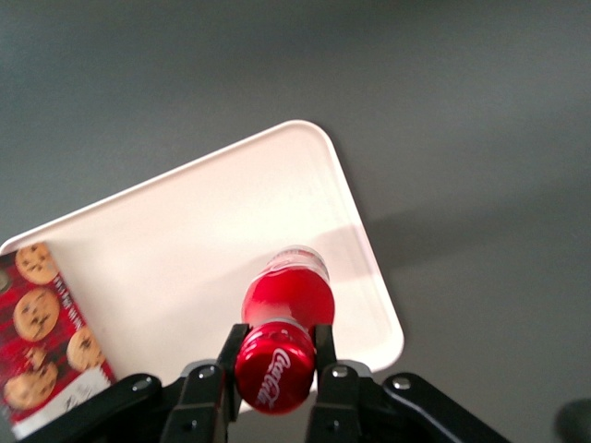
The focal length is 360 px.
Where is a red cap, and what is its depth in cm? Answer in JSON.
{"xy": [275, 362], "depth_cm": 11.6}
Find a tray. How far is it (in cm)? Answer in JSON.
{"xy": [159, 260], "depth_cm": 36.1}
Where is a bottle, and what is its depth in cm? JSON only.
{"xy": [288, 300], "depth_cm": 15.9}
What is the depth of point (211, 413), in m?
0.10
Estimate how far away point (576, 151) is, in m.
0.32
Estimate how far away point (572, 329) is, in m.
0.35
